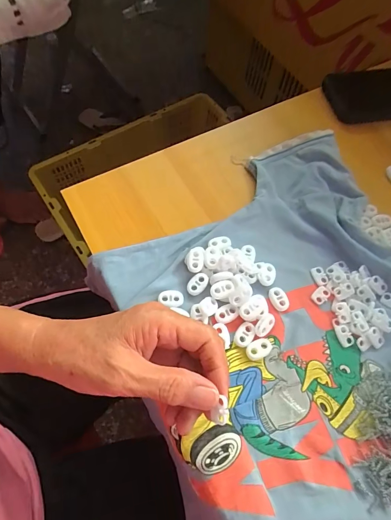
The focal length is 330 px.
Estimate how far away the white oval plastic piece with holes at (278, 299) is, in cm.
29.9
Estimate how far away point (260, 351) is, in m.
0.28
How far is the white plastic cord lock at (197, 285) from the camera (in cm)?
30.0
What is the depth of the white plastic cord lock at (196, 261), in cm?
30.6
